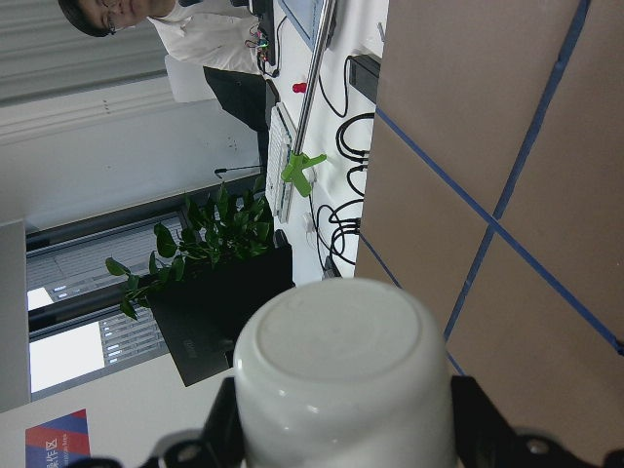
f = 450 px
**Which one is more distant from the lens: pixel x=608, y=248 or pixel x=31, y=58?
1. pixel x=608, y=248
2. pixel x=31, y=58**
2

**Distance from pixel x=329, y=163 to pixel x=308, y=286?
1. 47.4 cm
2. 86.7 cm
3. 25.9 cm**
2

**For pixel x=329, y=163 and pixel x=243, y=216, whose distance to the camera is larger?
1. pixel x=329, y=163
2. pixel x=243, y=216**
2

